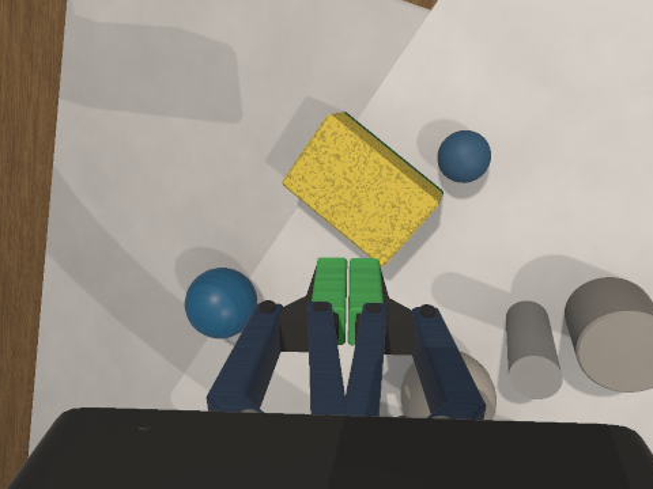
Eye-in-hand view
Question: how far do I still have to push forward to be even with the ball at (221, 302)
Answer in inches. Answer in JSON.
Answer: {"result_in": 5.9}

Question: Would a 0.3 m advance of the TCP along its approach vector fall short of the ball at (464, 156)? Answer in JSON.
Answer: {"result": false}

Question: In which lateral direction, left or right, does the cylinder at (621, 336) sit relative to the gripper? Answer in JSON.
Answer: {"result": "right"}

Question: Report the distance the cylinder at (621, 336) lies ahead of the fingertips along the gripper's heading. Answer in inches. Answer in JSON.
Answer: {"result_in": 3.2}

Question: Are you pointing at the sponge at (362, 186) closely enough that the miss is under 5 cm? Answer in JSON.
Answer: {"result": true}

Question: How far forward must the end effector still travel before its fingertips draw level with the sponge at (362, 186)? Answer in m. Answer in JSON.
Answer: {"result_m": 0.149}

